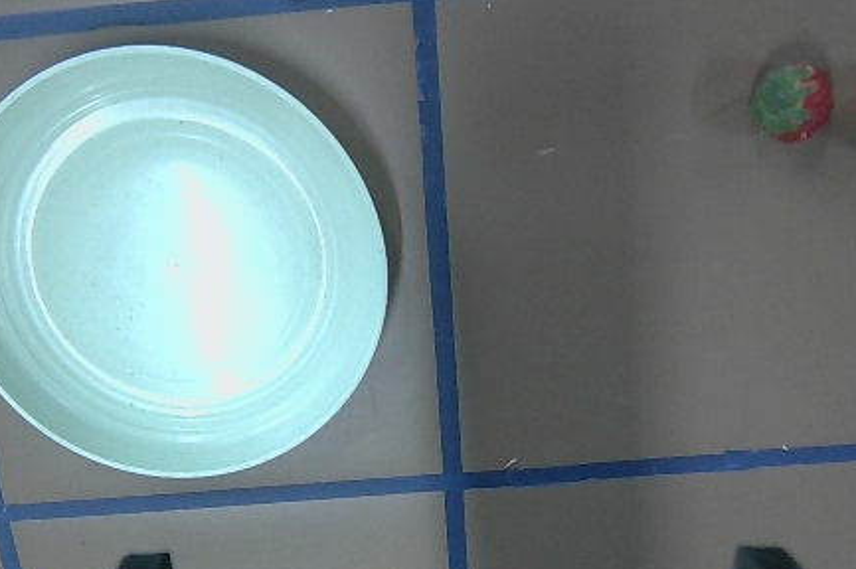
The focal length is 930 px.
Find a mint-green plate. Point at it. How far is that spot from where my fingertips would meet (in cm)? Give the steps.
Where the fingertips would meet: at (452, 567), depth ≈ 15.9 cm
Mint-green plate: at (165, 261), depth ≈ 42.7 cm
Forward = object depth - fingertip depth = 42.7 - 15.9 = 26.8 cm
Right of the fingertips ≈ -11.3 cm
Down from the fingertips ≈ -7.6 cm
Distance = sqrt(forward^2 + right^2 + down^2) = sqrt(26.8^2 + (-11.3)^2 + (-7.6)^2) = 30.1 cm
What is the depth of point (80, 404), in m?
0.44
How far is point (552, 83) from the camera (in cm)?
40.4
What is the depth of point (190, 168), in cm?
41.2
